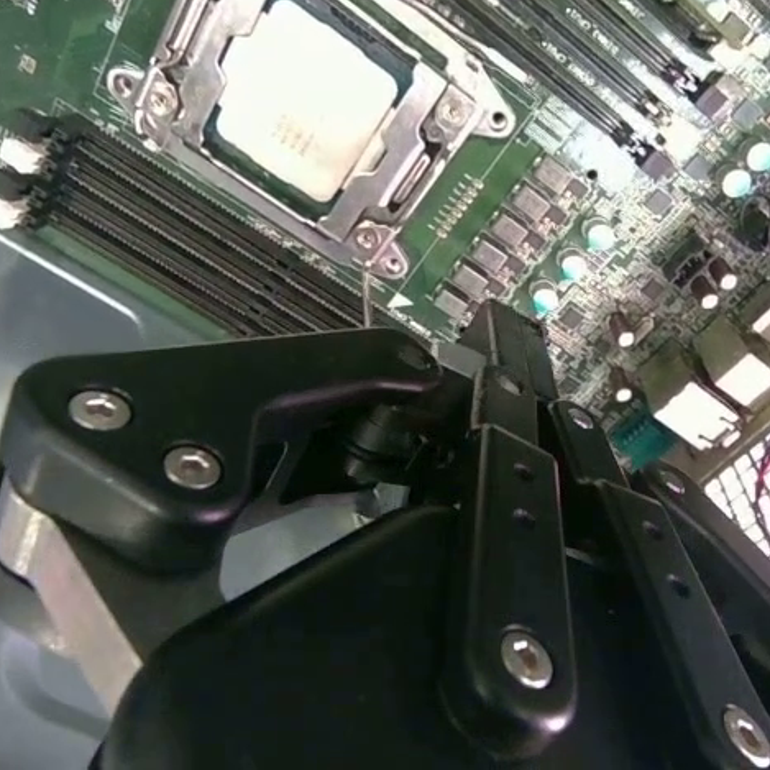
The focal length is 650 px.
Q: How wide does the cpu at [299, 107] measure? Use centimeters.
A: 4.3 cm
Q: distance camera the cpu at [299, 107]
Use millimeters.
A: 184 mm
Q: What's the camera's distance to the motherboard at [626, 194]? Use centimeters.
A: 20.0 cm
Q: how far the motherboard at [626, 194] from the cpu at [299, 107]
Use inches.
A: 4.0 in
